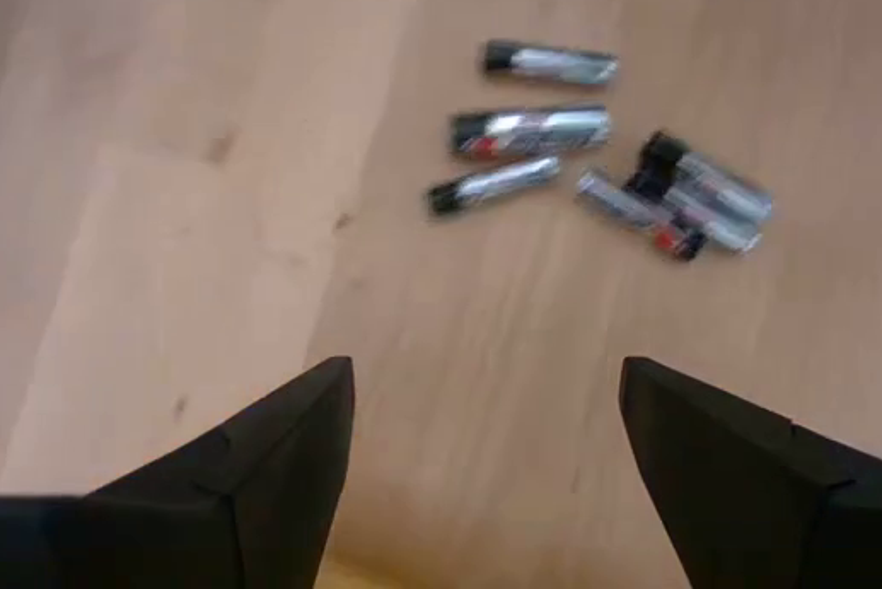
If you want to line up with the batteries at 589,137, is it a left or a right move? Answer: right
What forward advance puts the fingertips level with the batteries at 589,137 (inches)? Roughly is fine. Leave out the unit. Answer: 3
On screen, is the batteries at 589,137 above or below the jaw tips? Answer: above
